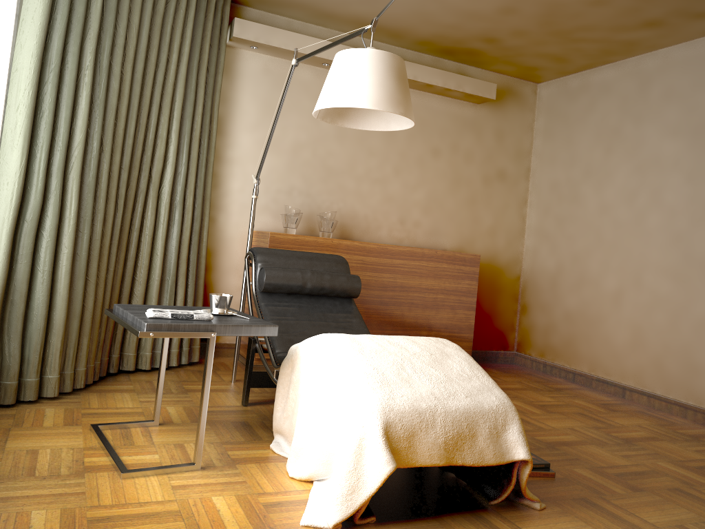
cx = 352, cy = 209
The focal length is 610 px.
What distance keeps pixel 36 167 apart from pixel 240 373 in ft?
5.81

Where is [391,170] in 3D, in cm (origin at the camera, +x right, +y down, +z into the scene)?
(31, -31, 481)

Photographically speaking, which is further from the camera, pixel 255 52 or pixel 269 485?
pixel 255 52

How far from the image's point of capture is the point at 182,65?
3.65 meters

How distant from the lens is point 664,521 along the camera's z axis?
2164 mm

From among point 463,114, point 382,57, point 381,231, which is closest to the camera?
point 382,57

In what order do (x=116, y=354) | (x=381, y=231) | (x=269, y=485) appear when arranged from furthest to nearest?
1. (x=381, y=231)
2. (x=116, y=354)
3. (x=269, y=485)

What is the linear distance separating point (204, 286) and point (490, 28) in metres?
2.64

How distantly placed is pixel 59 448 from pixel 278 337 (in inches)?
40.2

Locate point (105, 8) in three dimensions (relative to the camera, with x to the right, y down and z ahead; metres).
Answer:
(-1.23, -1.00, 3.02)

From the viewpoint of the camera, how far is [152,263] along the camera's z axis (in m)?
3.58

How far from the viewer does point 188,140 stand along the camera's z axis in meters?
3.74

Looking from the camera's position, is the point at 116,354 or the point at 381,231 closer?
the point at 116,354

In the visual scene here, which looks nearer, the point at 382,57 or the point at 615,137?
the point at 382,57

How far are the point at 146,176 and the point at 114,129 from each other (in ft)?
1.23

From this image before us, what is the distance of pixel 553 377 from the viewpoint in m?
4.79

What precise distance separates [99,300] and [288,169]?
1.74 m

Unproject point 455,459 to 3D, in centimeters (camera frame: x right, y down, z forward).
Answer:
(33, 81, 197)

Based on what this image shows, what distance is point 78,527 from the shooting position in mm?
1691

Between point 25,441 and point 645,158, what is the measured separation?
13.4 feet

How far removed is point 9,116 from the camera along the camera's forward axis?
103 inches

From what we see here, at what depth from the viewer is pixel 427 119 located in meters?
4.96

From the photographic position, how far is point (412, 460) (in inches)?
75.5
